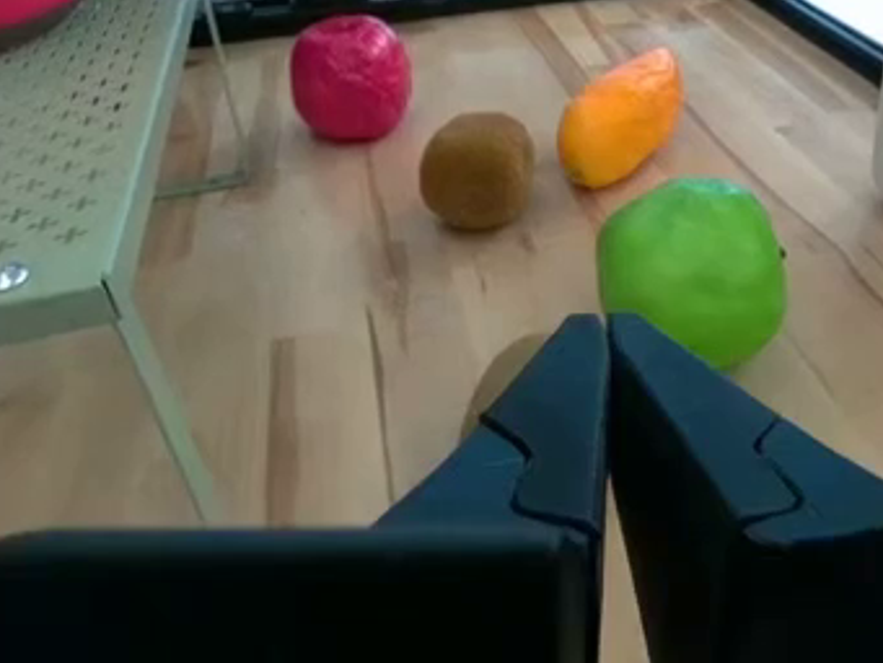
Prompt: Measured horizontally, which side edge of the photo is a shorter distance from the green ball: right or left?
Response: right

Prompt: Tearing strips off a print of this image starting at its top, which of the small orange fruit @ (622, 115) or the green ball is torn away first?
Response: the small orange fruit

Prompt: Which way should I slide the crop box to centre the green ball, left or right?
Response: right

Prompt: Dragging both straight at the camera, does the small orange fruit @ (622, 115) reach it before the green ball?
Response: no

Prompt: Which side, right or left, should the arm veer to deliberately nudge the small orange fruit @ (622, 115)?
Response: right

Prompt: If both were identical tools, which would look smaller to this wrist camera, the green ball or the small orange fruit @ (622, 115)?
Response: the small orange fruit

